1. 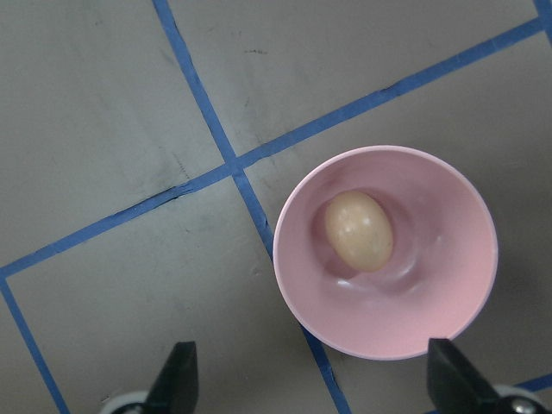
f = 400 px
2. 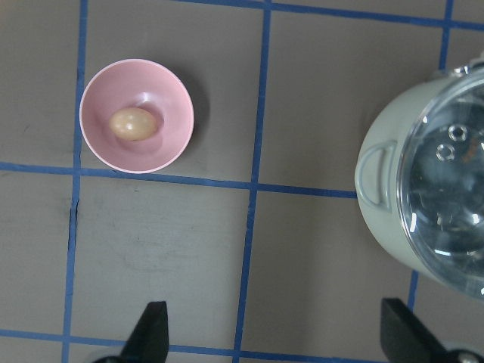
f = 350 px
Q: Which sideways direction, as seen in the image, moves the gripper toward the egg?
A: left
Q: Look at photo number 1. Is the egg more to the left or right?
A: right
